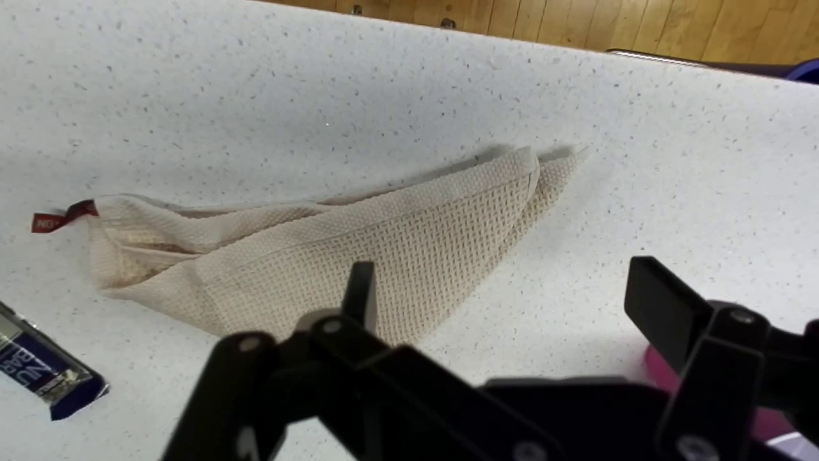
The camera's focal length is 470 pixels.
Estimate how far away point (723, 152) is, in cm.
31.5
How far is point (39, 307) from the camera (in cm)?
34.1
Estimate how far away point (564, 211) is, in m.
0.327
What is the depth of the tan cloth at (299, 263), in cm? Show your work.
Actual span ≈ 28.4 cm
Edge pixels: (98, 287), (517, 239)
Span in the image = √((517 - 98)² + (287 - 239)²) = 422 px
Depth = focal length · actual span / span in the image = 470 · 28.4 / 422 = 31.6 cm
